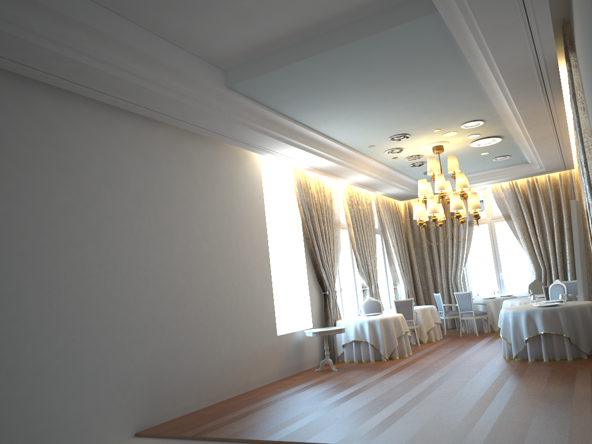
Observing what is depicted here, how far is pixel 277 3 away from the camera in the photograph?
5.52 meters

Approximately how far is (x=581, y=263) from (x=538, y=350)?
1837 mm

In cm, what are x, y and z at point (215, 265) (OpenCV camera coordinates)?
(-127, 69, 809)

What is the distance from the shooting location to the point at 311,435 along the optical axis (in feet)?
17.4

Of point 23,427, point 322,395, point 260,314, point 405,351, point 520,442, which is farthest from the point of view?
point 405,351

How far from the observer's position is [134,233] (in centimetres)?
674

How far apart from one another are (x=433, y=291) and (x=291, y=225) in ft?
21.8

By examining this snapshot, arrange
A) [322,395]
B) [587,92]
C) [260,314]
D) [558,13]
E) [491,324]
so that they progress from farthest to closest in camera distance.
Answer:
[491,324] > [260,314] > [322,395] > [558,13] > [587,92]

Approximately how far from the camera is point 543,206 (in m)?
14.3

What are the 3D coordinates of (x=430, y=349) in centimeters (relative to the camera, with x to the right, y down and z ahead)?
(291, 275, 1107)

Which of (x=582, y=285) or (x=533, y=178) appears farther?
(x=533, y=178)

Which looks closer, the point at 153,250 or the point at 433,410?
the point at 433,410

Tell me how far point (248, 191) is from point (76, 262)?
12.7ft

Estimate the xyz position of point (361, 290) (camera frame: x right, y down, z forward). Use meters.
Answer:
(1.66, 1.75, 13.06)

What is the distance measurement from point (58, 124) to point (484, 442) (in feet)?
18.4

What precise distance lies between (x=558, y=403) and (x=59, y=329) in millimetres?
5486

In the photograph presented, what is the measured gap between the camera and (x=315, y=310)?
10.7 metres

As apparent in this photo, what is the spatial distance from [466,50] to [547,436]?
4502mm

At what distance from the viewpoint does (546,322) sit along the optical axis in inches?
324

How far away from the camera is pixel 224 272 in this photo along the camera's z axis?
8255 millimetres

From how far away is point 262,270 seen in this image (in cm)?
922

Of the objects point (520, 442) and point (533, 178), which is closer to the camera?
point (520, 442)

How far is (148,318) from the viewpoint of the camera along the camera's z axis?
6.71m
